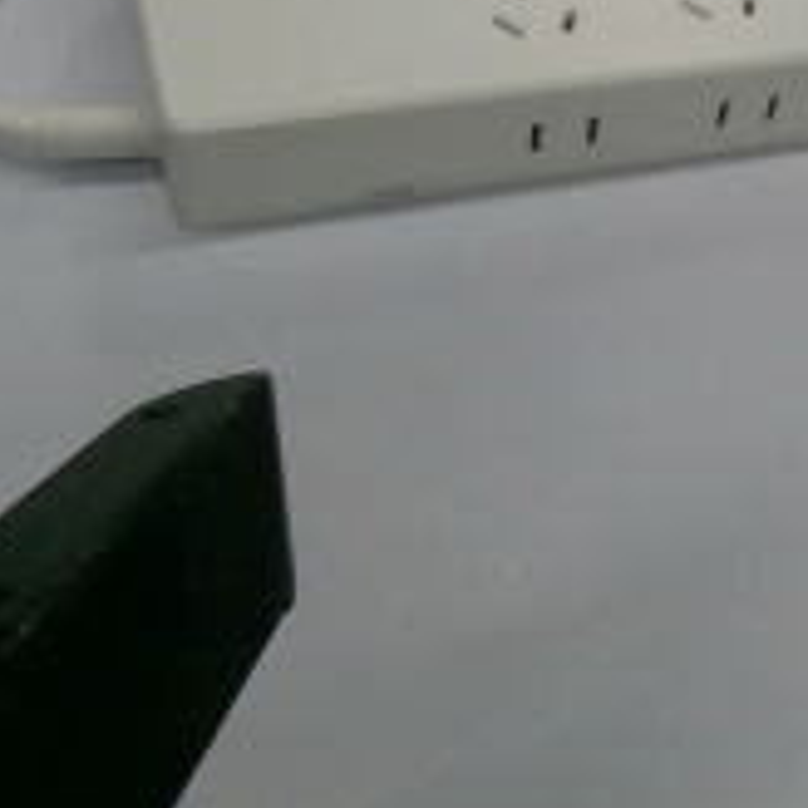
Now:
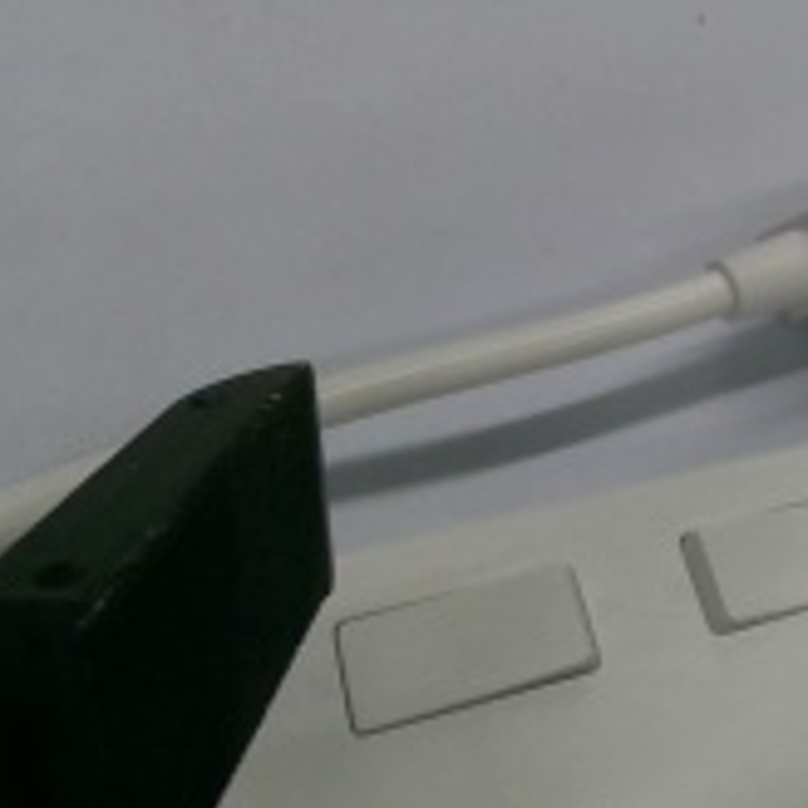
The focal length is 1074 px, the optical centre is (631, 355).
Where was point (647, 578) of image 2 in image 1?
out of view
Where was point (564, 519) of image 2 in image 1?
out of view
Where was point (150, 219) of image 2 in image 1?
out of view
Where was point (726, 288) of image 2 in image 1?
out of view
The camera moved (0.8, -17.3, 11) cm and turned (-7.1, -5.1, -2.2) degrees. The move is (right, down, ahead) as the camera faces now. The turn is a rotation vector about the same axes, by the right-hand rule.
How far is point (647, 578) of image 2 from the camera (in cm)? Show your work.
Same point in image 1: out of view, so can't triangulate
Estimated depth ≈ 13.5 cm
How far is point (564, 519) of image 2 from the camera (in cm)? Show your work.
Same point in image 1: out of view, so can't triangulate
Estimated depth ≈ 13.8 cm
